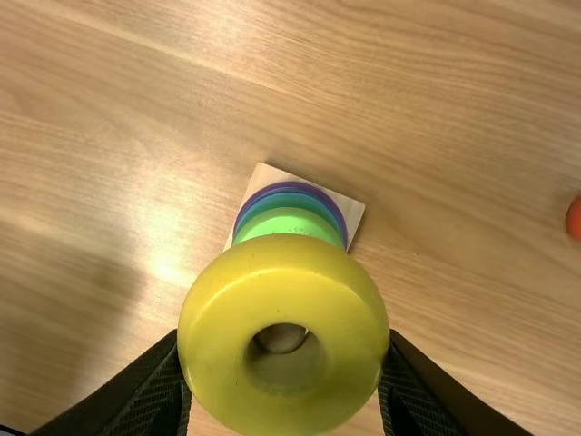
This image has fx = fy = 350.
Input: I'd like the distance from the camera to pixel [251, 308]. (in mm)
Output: ~75 mm
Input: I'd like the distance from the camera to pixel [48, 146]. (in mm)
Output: ~273 mm
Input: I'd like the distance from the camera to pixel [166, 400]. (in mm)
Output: ~79 mm
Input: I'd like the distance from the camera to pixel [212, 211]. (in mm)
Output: ~274 mm
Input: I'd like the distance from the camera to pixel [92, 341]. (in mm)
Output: ~290 mm
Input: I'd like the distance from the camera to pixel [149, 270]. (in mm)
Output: ~281 mm
